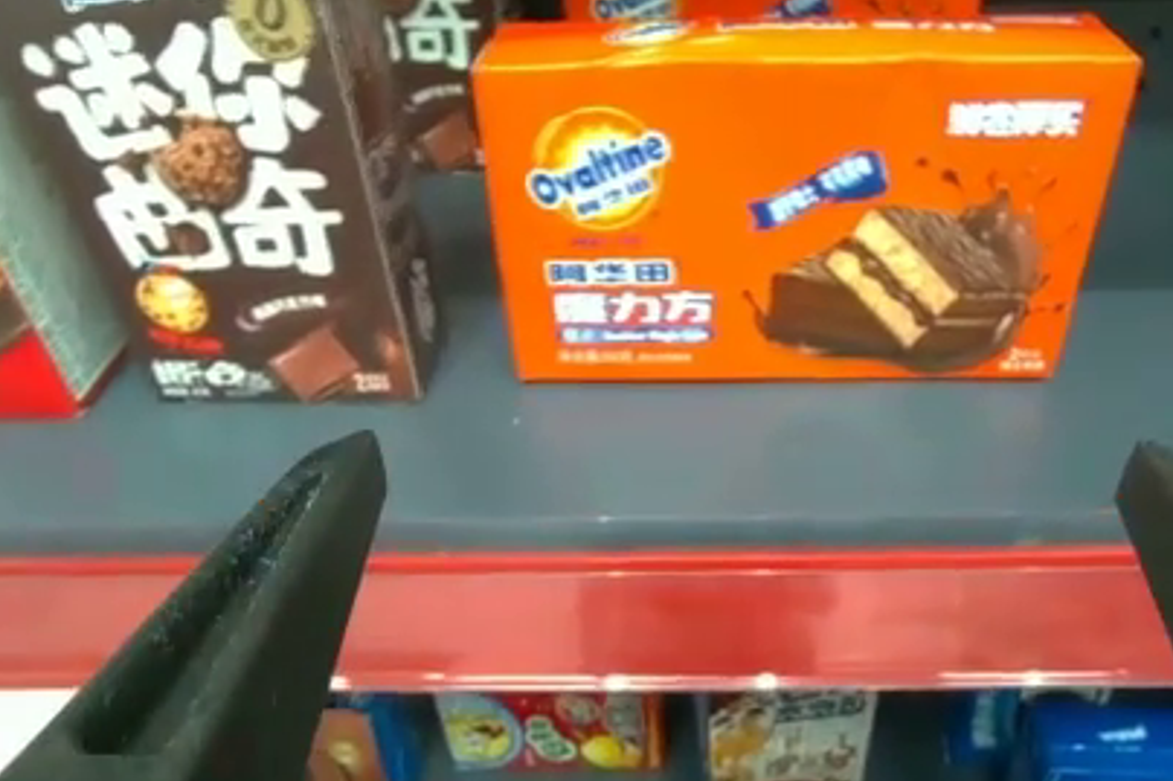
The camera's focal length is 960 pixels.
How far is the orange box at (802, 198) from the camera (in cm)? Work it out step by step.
Real size ≈ 17.0 cm
Edges: (493, 202), (1102, 196)
Apparent size = sqrt((1102 - 493)^2 + (202 - 196)^2) = 609 px
Distance = focal length * real size / apparent size = 960 * 17.0 / 609 = 26.8 cm
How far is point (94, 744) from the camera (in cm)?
7.9
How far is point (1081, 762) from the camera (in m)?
0.536
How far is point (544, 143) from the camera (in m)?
0.257
